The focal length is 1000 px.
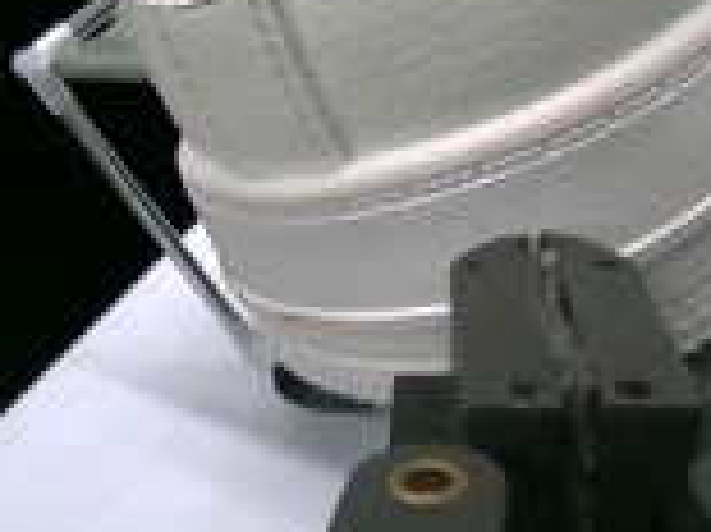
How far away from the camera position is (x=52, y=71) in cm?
41.6

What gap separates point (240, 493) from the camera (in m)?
0.460

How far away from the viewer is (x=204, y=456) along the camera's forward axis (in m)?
0.492

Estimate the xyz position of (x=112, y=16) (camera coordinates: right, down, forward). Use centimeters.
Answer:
(-10.2, -10.7, 43.5)

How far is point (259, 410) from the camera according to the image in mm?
495

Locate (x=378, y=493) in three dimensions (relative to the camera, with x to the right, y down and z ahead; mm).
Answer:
(2, 16, 70)

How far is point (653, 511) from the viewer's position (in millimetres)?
78

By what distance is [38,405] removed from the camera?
0.606m

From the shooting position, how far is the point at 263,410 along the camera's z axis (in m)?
0.494

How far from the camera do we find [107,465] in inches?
20.77

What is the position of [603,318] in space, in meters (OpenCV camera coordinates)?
(0.023, 0.005, 0.091)

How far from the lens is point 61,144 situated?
1286mm
